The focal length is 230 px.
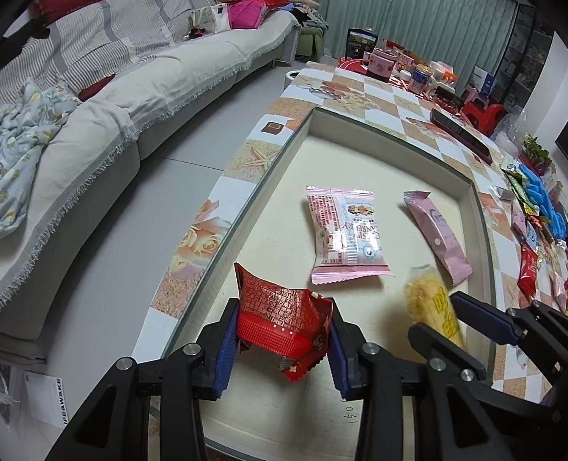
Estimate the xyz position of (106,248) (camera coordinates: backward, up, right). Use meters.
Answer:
(-0.673, -0.052, -0.651)

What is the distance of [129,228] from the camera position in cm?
73.3

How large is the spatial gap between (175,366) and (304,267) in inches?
4.32

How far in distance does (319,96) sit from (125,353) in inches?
31.31

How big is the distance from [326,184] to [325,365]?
14.9 centimetres

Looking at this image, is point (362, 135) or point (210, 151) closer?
point (362, 135)

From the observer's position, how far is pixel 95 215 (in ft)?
1.914

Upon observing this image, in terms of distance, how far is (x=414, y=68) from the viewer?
2.436ft

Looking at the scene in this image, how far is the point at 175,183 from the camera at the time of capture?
2.883 ft

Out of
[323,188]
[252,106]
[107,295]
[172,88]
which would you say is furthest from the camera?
[252,106]

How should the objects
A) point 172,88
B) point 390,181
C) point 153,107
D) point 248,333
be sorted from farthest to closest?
point 172,88, point 153,107, point 390,181, point 248,333

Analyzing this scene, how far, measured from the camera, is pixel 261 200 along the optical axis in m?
0.167

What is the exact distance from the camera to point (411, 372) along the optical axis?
0.062m

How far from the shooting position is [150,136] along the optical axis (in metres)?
0.723

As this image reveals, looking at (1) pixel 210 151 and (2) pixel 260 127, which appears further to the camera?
(1) pixel 210 151

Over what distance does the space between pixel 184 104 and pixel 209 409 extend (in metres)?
1.004

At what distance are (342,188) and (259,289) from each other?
12.0cm

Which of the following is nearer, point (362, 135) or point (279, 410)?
point (279, 410)

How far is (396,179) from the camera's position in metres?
0.225

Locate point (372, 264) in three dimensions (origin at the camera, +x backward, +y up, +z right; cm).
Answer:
(-14.5, -2.2, 5.9)

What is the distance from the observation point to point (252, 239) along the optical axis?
166 mm

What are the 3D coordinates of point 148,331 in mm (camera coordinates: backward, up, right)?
(-122, -64, -88)

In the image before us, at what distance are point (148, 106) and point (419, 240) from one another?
0.849 meters
